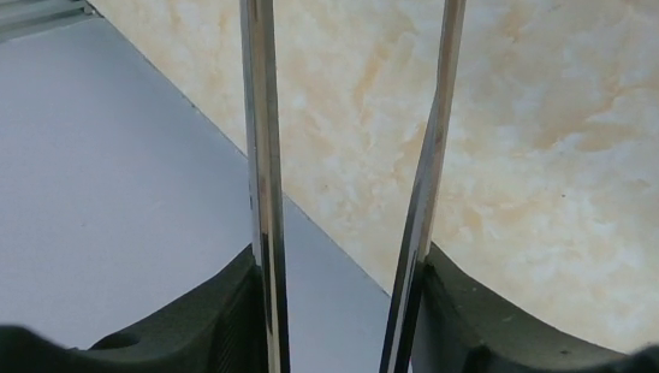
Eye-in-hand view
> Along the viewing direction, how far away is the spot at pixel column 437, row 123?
30.9 cm
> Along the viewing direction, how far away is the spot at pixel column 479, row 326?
8.1 cm
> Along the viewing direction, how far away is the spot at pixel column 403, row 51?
30.7 cm
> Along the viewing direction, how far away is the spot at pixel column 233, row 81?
41.6 cm
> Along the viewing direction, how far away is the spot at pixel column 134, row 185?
45.7 cm
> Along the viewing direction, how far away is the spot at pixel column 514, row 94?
27.7 cm
